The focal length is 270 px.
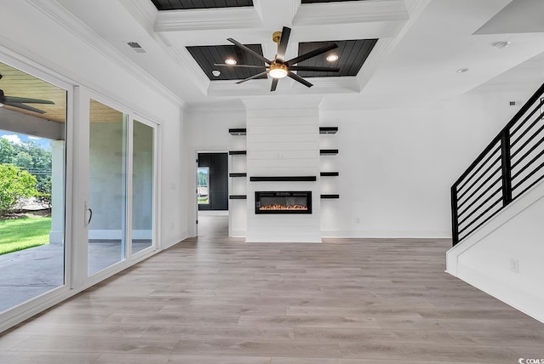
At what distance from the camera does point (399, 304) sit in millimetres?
2640

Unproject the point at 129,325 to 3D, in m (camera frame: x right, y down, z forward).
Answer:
(-1.17, 1.18, 2.24)

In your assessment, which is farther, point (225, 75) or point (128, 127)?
point (225, 75)

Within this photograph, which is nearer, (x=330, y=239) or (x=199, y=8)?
(x=199, y=8)

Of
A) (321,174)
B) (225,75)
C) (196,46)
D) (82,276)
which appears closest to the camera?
(82,276)

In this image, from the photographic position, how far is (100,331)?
2.15m

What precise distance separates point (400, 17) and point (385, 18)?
0.16 metres

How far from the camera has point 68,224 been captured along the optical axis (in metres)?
2.86

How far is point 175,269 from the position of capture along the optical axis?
380cm

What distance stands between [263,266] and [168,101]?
3639 millimetres

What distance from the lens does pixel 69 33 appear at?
2.82 meters

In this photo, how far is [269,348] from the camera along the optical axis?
193 cm

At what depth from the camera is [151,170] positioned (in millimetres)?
4731

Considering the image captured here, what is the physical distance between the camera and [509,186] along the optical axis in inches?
112

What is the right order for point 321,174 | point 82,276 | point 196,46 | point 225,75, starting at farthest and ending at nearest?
point 321,174, point 225,75, point 196,46, point 82,276

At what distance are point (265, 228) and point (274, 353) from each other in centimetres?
394

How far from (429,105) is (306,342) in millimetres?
5773

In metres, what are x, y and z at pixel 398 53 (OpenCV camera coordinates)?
(1.69, -1.72, 3.61)

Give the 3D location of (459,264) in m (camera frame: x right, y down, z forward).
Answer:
(2.35, 1.04, 3.41)

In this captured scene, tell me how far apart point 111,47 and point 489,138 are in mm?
7246

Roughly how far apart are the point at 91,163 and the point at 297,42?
3020 millimetres

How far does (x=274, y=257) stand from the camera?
14.7ft

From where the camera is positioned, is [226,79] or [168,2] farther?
[226,79]
